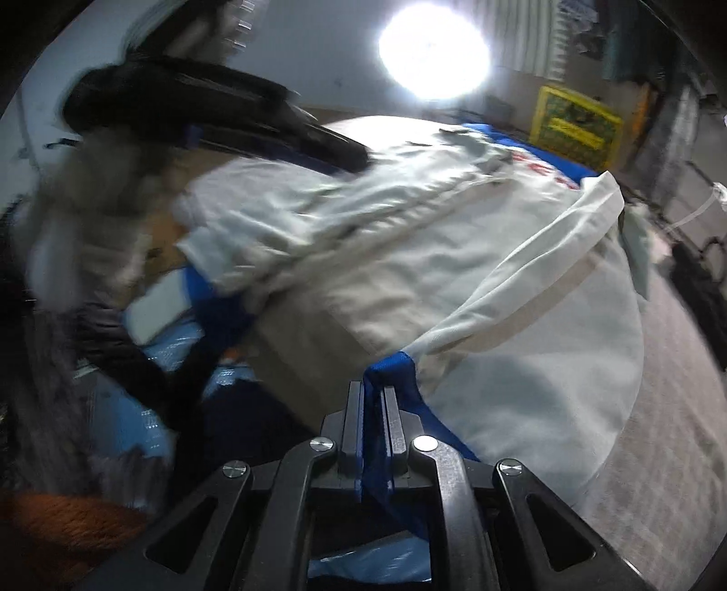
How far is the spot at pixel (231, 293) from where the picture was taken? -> about 19.9 centimetres
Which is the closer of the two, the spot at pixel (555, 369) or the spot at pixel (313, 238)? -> the spot at pixel (555, 369)
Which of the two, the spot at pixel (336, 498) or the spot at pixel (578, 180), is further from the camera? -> the spot at pixel (578, 180)
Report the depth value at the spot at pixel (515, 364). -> about 14.1 centimetres
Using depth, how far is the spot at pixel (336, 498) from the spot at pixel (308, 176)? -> about 36.5 centimetres
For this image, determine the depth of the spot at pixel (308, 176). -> about 33.4 centimetres
